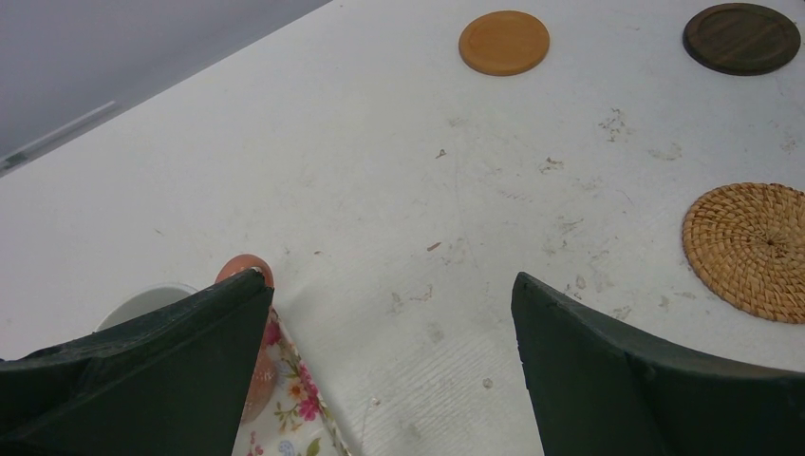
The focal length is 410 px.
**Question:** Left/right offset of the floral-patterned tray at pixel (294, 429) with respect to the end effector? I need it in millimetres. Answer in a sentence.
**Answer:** The TCP must translate sideways to align with the floral-patterned tray at pixel (294, 429), by 67 millimetres left.

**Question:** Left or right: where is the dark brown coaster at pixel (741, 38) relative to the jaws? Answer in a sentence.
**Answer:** With the gripper as reference, the dark brown coaster at pixel (741, 38) sits to the right.

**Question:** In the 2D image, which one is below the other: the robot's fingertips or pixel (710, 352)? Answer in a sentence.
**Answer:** In the 2D image, pixel (710, 352) is below the robot's fingertips.

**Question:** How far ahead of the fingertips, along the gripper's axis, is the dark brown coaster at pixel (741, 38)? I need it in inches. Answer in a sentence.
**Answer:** Along the tool axis, the dark brown coaster at pixel (741, 38) sits beyond the tool tip by 11.5 inches.

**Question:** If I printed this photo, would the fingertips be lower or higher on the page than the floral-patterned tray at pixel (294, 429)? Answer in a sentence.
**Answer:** The fingertips are higher in the photo.

